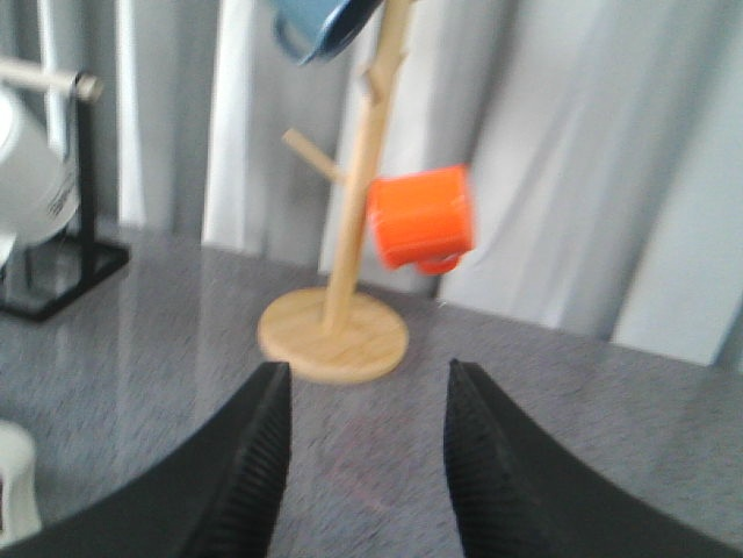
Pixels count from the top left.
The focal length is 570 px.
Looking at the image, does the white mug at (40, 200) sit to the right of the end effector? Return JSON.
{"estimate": false}
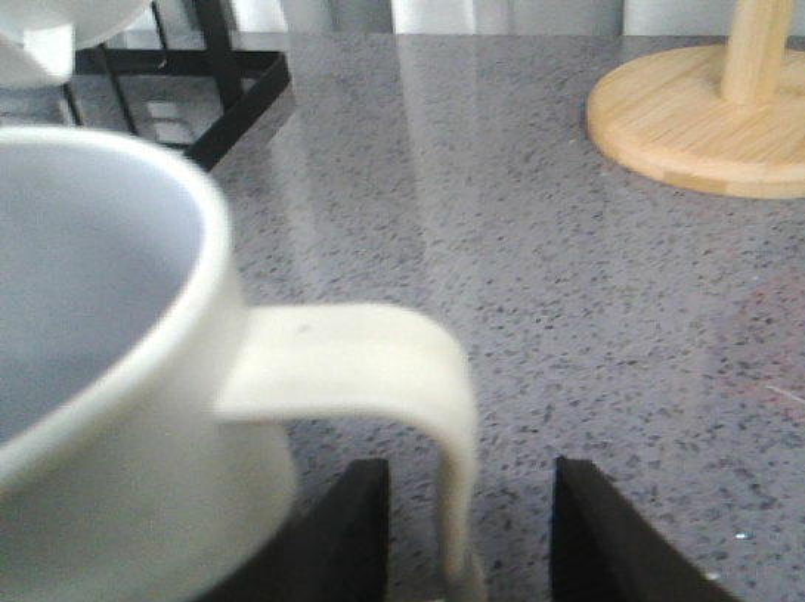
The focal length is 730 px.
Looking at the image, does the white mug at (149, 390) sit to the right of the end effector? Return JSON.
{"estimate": false}
